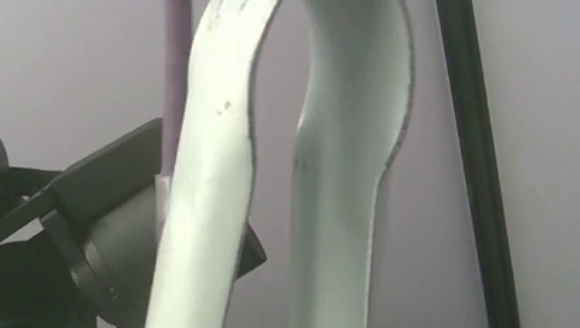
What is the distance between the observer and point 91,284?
0.660 feet

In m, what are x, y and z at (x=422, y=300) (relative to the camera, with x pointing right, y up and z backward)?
(0.169, -0.178, -0.824)

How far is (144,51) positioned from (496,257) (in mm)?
528

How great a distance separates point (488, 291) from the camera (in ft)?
2.84

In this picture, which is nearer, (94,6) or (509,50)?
(94,6)

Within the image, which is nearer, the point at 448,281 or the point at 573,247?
the point at 573,247

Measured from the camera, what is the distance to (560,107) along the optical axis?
28.54 inches

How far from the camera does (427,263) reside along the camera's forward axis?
0.82 metres

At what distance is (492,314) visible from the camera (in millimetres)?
868

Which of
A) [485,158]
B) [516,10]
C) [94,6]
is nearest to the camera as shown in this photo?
[94,6]

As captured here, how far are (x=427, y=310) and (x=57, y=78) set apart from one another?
546mm

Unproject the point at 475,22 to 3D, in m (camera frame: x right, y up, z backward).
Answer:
(0.219, 0.170, -0.795)

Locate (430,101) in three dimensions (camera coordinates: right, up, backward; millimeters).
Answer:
(171, 77, -811)

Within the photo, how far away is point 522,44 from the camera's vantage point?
74.7 cm

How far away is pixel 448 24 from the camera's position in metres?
0.80

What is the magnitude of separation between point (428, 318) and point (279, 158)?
0.31 m

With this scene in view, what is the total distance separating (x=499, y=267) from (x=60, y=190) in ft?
2.45

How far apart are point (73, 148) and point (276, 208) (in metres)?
0.24

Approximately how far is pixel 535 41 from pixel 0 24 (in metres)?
0.57

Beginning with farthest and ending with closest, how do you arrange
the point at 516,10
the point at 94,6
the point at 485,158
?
the point at 485,158 > the point at 516,10 > the point at 94,6

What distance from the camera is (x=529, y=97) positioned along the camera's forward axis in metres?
0.76

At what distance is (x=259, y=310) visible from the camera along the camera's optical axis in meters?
0.71
